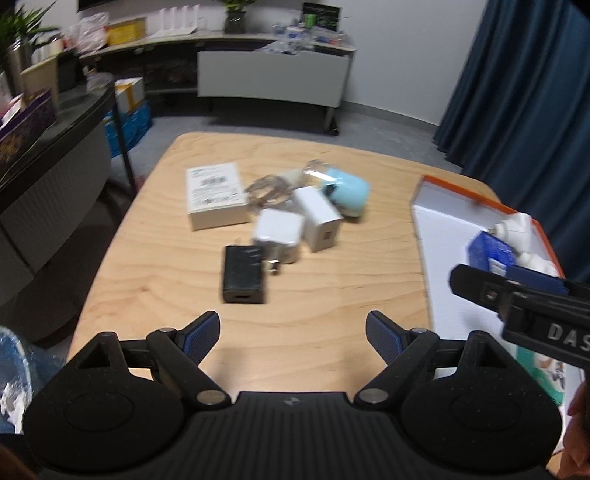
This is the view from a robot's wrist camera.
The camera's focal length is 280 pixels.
How far from the camera would you say the white box at (216,194) is?
Answer:
0.265 m
How far from the camera would you say the wooden table at (325,302) is?
Answer:
0.235 m
Quick one: depth of the spot at pixel (420,220)?
Answer:
0.323 m
